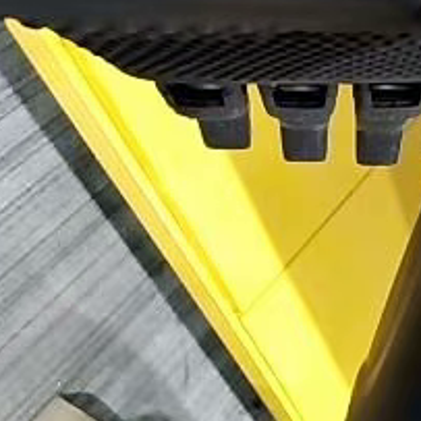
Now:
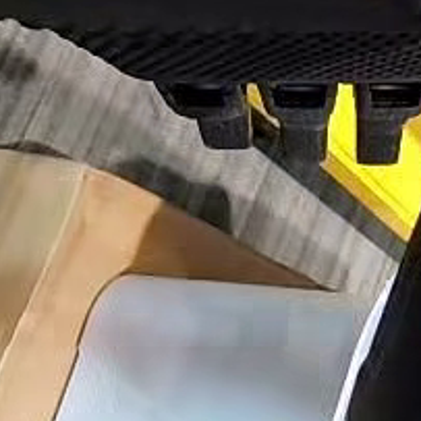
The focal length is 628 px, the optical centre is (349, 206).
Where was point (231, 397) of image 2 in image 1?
out of view
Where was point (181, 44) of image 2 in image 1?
on the gripper
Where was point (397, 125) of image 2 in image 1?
on the gripper
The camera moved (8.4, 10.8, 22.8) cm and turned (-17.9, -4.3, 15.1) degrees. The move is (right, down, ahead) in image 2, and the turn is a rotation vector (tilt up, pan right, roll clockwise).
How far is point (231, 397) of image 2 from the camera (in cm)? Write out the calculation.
In image 1: out of view, so can't triangulate
Estimated depth ≈ 34.1 cm
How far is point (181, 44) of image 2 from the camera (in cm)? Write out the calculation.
In image 1: it moves with the camera, so can't triangulate
Estimated depth ≈ 8.5 cm
